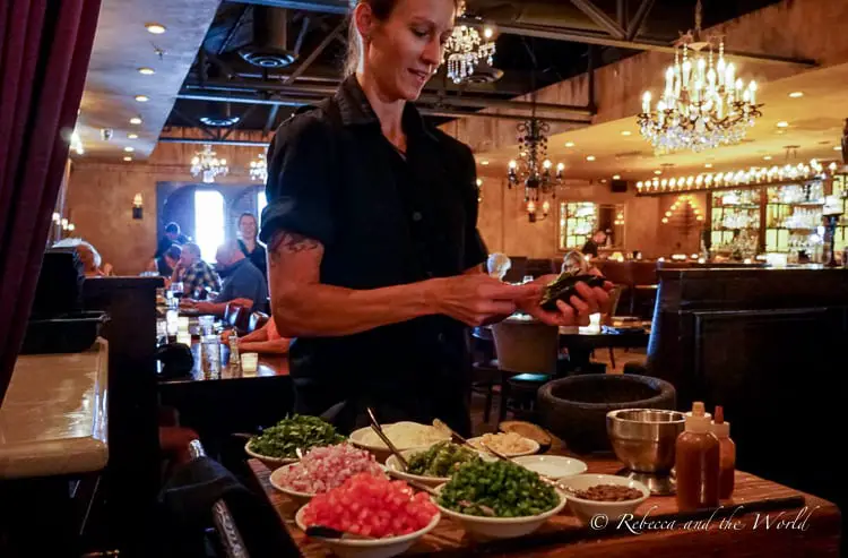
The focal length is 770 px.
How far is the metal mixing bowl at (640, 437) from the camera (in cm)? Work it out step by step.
Edges: (606, 429), (684, 429)
Physical span ≈ 13.7 cm
Span in pixels = 684 − 606 = 78 px
Depth = focal length × physical span ÷ span in pixels = 770 × 13.7 ÷ 78 = 135.2 cm
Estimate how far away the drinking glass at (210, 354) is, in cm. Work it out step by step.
Edges: (210, 335), (212, 379)
Physical span ≈ 23.1 cm
Span in pixels = √((212 − 210)² + (379 − 335)²) = 44 px
Depth = focal length × physical span ÷ span in pixels = 770 × 23.1 ÷ 44 = 404.2 cm
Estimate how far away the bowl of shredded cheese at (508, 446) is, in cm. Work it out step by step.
Edges: (468, 443), (539, 445)
Physical span ≈ 13.5 cm
Span in pixels = √((539 − 468)² + (445 − 443)²) = 71 px
Depth = focal length × physical span ÷ span in pixels = 770 × 13.5 ÷ 71 = 146.4 cm
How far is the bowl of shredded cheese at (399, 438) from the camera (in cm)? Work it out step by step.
Edges: (354, 445), (446, 432)
Physical span ≈ 17.0 cm
Span in pixels = √((446 − 354)² + (445 − 432)²) = 93 px
Depth = focal length × physical span ÷ span in pixels = 770 × 17.0 ÷ 93 = 140.8 cm
